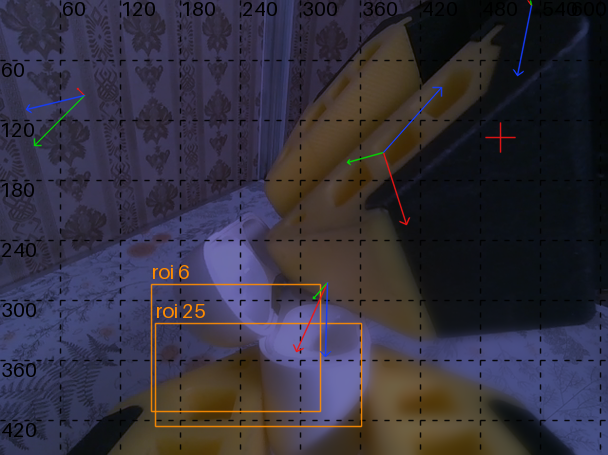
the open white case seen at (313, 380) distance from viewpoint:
2.4 inches
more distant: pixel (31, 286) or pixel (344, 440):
pixel (31, 286)
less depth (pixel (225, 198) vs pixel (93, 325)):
pixel (93, 325)
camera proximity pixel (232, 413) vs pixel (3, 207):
pixel (232, 413)
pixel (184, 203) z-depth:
27.9 inches
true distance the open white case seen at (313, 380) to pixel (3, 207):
21.5 inches
